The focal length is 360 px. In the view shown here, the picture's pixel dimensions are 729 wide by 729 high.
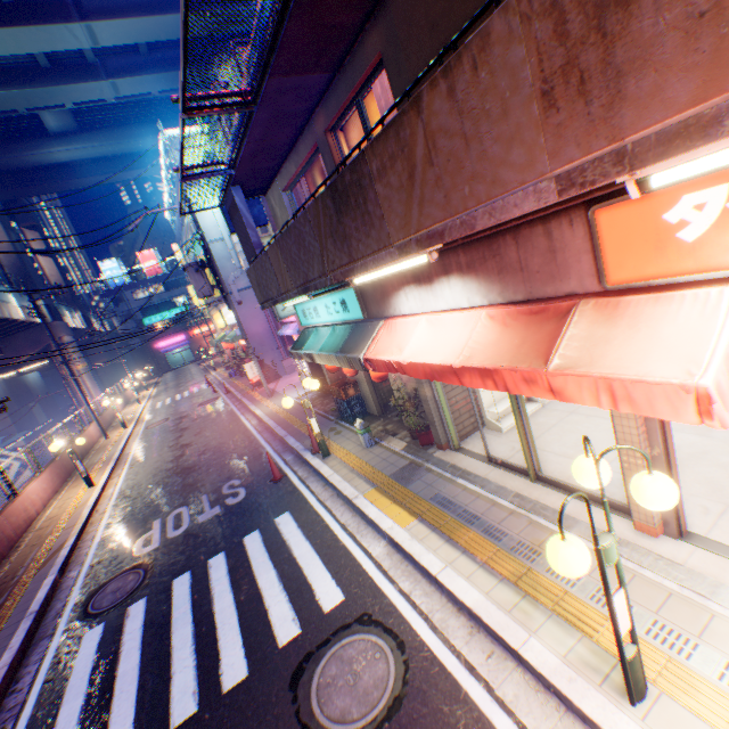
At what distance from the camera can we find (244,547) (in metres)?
7.52

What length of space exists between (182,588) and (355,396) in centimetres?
636

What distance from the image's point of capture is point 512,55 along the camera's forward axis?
2.34m

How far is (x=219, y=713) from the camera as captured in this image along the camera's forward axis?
446 centimetres

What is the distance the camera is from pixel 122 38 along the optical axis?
23.2 meters

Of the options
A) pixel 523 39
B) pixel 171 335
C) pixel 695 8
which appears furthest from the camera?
pixel 171 335

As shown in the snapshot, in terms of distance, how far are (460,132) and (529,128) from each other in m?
0.62

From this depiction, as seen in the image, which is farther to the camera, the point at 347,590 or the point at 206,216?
the point at 206,216

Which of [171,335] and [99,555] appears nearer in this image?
[99,555]

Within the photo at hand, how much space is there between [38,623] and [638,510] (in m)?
10.8

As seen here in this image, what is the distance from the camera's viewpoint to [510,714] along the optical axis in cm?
351

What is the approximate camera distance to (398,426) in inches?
400

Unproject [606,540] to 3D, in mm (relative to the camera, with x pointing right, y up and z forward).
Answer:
(1844, -1341, 2777)

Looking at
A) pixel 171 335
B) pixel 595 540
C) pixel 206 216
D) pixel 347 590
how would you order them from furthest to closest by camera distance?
1. pixel 171 335
2. pixel 206 216
3. pixel 347 590
4. pixel 595 540

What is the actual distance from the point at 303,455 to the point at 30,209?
171 ft

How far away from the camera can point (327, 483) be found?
8820mm

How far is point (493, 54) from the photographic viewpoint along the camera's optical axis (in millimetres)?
2430

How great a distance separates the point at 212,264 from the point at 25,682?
14906mm

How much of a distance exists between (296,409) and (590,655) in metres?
12.5

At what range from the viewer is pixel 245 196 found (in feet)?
33.7

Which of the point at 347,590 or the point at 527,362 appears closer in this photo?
the point at 527,362

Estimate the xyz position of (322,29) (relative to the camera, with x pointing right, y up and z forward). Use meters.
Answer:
(-0.54, 4.40, 4.78)

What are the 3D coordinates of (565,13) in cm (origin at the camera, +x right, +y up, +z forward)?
(111, 195, 202)
